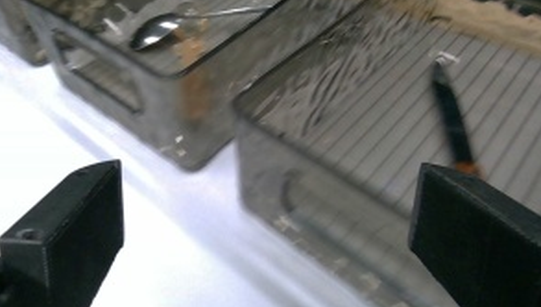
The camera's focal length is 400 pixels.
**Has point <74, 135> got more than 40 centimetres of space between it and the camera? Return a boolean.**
False

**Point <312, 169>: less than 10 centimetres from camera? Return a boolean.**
False

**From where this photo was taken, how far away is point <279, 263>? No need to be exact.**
20 centimetres

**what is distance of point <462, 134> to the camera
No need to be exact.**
27 centimetres

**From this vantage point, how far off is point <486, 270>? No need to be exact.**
8 centimetres

